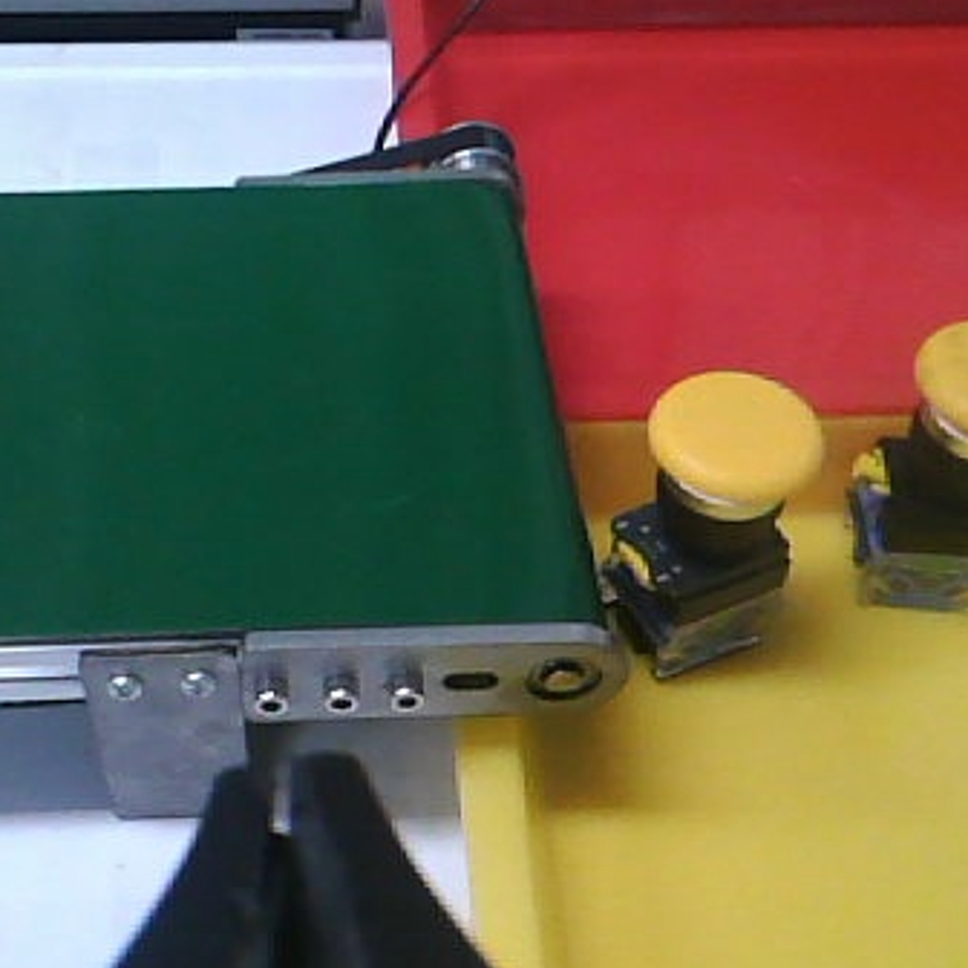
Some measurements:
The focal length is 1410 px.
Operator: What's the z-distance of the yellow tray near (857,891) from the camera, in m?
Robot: 0.325 m
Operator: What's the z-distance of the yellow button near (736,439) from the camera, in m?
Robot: 0.315 m
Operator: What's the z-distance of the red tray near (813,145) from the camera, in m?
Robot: 0.509 m
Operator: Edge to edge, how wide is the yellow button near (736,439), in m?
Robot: 0.037 m
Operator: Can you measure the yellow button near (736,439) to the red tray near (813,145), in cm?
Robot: 24.1 cm
